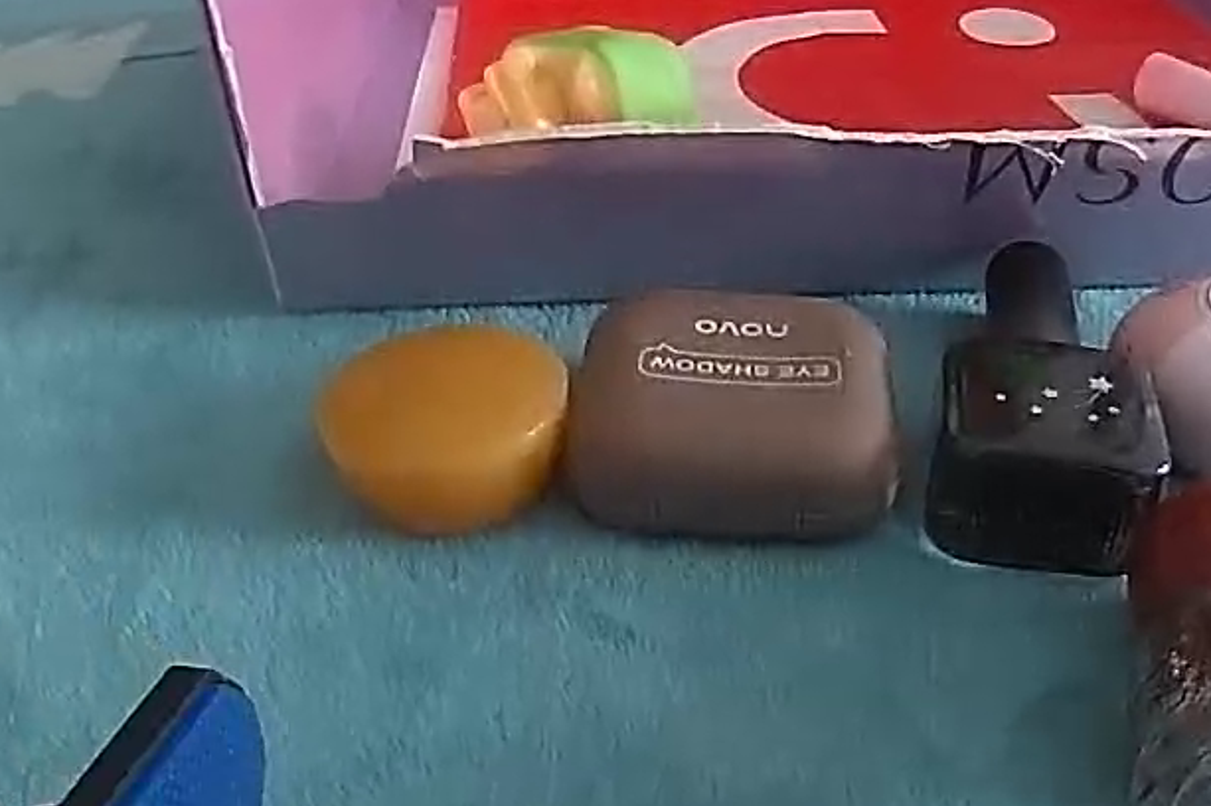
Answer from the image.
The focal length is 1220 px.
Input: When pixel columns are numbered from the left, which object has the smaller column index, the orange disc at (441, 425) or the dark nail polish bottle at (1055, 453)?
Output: The orange disc.
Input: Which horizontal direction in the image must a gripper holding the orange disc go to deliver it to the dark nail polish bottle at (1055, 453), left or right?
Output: Right.
